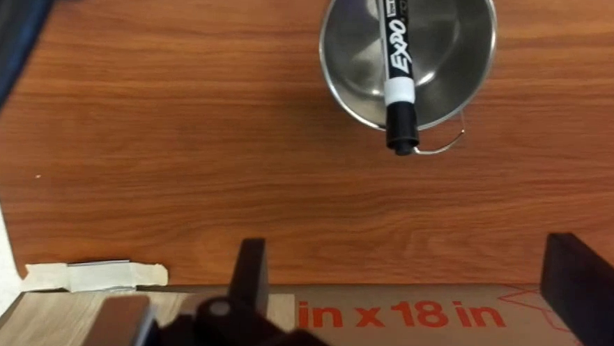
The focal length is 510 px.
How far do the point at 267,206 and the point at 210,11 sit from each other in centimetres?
14.6

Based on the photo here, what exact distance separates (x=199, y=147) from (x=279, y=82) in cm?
7.7

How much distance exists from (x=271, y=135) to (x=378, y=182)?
0.088 metres

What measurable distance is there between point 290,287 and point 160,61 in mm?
205

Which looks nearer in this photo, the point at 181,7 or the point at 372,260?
the point at 181,7

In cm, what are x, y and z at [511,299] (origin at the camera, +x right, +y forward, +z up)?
(16.8, 41.2, -10.4)

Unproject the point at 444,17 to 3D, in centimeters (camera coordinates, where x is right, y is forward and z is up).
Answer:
(8.7, 32.7, 9.8)

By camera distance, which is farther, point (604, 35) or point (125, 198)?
point (125, 198)

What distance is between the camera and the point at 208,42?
1.172ft

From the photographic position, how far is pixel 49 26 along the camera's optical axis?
35.6cm

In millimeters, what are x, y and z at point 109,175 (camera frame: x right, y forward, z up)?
(-151, 394, -2)

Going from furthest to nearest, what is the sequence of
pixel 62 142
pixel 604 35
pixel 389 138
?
pixel 62 142
pixel 604 35
pixel 389 138

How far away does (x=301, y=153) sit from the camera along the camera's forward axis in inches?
15.02

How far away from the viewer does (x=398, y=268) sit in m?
0.420

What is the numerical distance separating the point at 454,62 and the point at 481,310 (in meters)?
0.200

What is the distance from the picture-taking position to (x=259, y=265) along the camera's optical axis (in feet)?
0.450

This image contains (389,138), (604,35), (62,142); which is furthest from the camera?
(62,142)

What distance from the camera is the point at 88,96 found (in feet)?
1.227

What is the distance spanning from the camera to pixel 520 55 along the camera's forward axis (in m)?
0.352

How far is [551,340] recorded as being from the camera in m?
0.369

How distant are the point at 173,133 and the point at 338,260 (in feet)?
0.538

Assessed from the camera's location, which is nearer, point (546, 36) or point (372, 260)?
point (546, 36)

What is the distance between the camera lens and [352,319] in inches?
15.41
